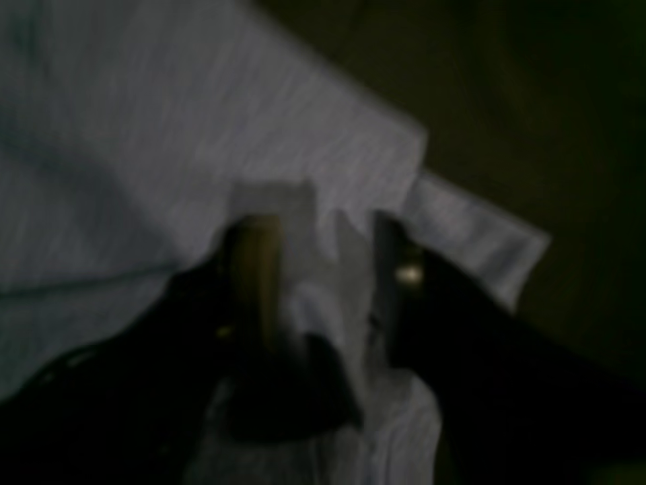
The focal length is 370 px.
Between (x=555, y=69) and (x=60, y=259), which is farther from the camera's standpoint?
(x=555, y=69)

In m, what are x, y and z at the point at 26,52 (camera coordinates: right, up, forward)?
(-0.116, 0.074, 0.142)

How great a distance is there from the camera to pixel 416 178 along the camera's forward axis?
0.643ft

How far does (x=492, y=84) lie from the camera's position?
0.23 meters

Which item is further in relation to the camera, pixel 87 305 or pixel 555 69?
pixel 555 69

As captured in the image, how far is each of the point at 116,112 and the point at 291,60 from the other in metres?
0.08

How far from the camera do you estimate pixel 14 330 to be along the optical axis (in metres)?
0.13

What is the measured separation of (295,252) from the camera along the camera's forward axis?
0.565 feet

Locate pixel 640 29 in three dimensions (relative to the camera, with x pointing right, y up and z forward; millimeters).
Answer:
(255, 171, 292)

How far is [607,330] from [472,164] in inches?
6.01

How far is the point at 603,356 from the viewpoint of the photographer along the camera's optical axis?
24.5 cm

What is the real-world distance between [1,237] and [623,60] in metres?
0.40

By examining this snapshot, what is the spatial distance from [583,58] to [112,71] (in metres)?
0.30

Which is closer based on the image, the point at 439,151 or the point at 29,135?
the point at 29,135

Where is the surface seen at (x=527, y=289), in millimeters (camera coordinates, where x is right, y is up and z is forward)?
(126, -29, 226)

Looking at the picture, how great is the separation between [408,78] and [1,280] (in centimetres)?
20.9

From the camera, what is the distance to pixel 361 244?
18.1 centimetres

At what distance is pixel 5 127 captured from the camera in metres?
0.14

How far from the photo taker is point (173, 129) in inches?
6.18

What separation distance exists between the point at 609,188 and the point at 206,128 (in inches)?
10.79

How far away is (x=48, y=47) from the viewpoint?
0.475 ft
